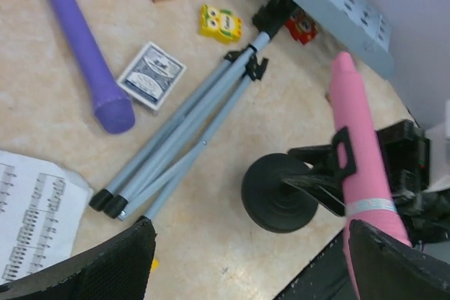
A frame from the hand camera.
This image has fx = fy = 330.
Operator: Up or down in the image: which way must the pink microphone located at x=363, y=176 move to reach the purple microphone located at x=111, y=103?
Robot: Up.
Operator: Straight-line distance from the fingertips of the gripper to the black clamp located at x=256, y=67: greater than 80cm? Yes or no?
Robot: No.
Operator: For the black clamp located at x=256, y=67 to end up at the pink microphone located at x=363, y=176, does it shift right or left?
Robot: Right.
Operator: Tell me: left or right, which way does the purple microphone located at x=111, y=103 have to move in this photo to be in line with the gripper?
Robot: Right.
Operator: depth relative to the camera, the purple microphone located at x=111, y=103 vs the pink microphone located at x=363, y=176: farther or closer?
Robot: Farther.
